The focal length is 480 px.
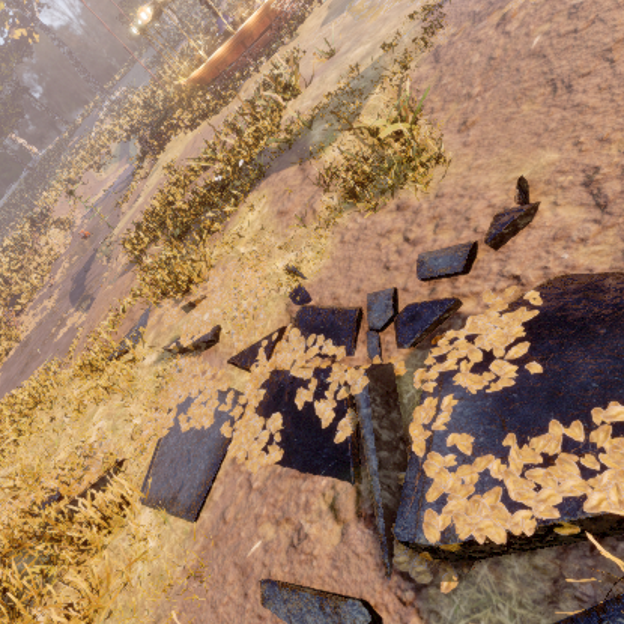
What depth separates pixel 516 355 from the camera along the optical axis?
3950mm

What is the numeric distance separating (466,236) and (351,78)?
22.1ft

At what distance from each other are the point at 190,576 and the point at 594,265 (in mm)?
4680

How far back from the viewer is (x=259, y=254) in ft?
26.2

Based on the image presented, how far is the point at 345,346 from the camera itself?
5.51 metres

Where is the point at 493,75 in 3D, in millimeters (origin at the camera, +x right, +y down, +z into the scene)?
(2530, -3357, 6885)

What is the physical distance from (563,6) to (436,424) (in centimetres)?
600

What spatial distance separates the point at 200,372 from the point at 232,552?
2.99m

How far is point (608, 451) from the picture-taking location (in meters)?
3.11

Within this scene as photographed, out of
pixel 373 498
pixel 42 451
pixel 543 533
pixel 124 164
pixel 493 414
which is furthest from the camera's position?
pixel 124 164

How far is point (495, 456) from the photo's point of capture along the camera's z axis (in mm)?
3474

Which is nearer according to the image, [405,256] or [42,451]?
[405,256]

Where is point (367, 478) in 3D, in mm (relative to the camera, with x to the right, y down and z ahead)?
(451, 1418, 4313)

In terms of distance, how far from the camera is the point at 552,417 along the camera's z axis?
346cm

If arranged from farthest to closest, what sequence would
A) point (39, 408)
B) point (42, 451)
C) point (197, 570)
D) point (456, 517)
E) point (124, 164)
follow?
1. point (124, 164)
2. point (39, 408)
3. point (42, 451)
4. point (197, 570)
5. point (456, 517)

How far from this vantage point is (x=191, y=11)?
2109 inches

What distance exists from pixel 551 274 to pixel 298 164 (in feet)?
19.8

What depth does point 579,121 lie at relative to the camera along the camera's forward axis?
17.7ft

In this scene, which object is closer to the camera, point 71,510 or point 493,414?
point 493,414

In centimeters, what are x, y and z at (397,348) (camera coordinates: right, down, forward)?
(83, 34, 494)

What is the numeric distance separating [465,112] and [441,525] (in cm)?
579

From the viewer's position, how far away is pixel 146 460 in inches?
266

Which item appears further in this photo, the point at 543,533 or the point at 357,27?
the point at 357,27
